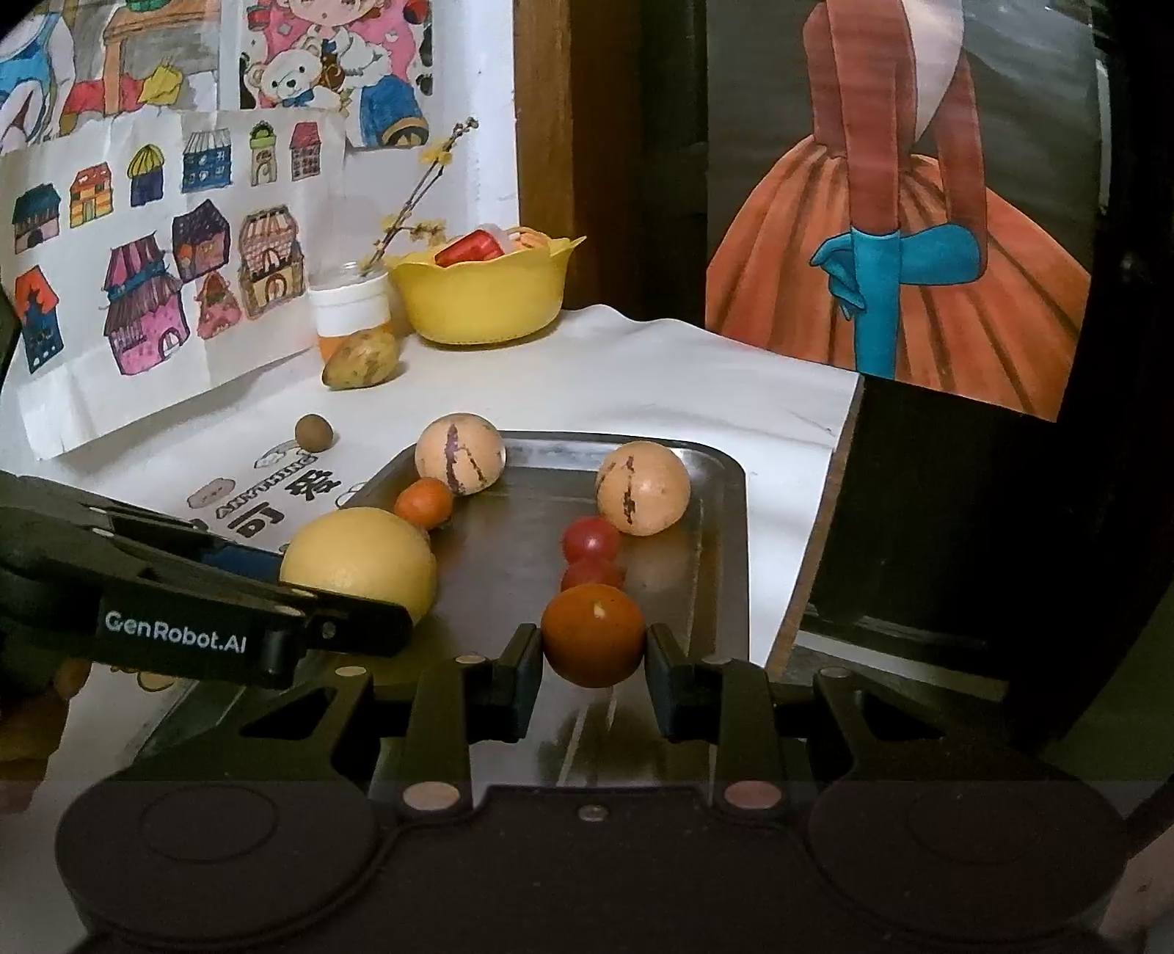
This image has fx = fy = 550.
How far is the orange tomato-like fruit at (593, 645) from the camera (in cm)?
14.3
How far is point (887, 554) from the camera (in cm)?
87.1
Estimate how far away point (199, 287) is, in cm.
35.3
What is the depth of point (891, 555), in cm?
86.7
